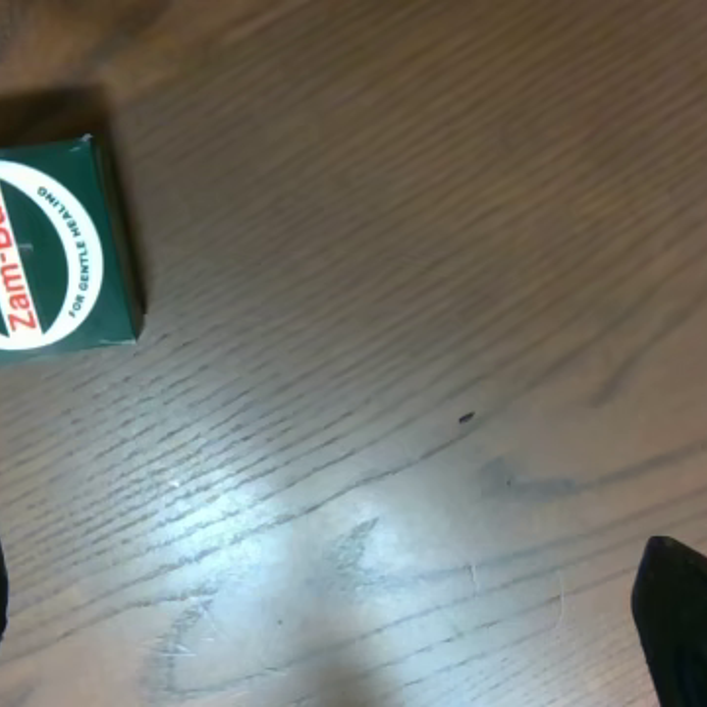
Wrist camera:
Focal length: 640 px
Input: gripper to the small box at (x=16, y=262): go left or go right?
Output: left
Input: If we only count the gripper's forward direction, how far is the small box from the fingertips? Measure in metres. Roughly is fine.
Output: 0.11
